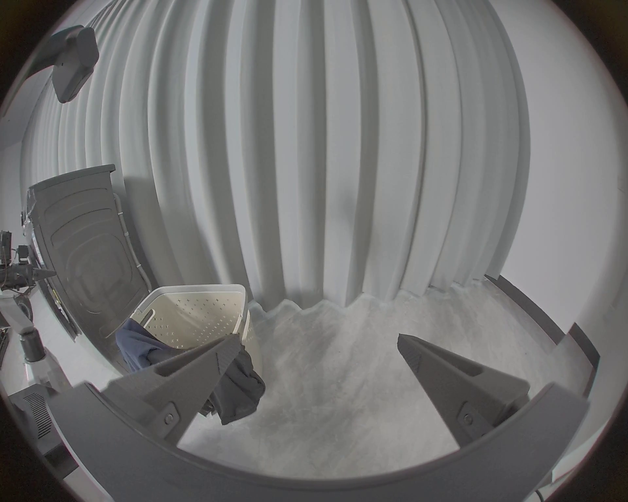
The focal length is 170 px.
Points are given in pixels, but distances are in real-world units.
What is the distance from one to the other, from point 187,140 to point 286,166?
1.532 feet

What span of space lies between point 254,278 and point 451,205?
0.992 meters

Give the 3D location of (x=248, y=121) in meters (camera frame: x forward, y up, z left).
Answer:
(0.482, 0.454, 0.231)

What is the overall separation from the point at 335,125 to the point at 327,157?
0.128 metres

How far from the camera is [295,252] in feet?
2.397

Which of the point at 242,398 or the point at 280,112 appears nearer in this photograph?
the point at 242,398

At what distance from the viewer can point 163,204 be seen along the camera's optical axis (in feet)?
1.856

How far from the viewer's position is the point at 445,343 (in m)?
0.608

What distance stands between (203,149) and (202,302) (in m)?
0.559

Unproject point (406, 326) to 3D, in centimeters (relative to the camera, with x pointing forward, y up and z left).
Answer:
(74.0, -37.0, -45.3)

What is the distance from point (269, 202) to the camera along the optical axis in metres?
0.659

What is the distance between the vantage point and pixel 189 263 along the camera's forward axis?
722 mm

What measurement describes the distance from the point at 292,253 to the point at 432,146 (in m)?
0.794

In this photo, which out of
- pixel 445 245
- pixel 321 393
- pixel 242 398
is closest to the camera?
pixel 242 398

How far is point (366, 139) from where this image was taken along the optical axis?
1.806ft

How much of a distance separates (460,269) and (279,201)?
1.162 m

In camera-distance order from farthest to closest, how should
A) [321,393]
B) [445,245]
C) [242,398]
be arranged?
[445,245] → [321,393] → [242,398]

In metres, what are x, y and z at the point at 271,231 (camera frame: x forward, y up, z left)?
(0.712, 0.085, 0.183)

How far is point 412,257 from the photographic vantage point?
834 mm

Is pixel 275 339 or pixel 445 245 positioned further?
pixel 445 245

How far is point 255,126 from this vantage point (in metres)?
0.508

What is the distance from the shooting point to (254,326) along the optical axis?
2.544 ft

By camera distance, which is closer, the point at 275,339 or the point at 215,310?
the point at 215,310
